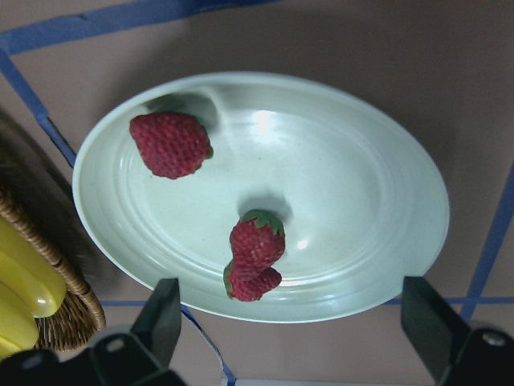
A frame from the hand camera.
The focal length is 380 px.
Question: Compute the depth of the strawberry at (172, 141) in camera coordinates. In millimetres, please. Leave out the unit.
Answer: 158

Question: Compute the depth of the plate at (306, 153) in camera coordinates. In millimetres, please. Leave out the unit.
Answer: 184

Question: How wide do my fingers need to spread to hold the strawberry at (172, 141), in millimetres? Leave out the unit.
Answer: 29

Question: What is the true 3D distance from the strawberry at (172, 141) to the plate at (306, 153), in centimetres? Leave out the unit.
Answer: 6.5

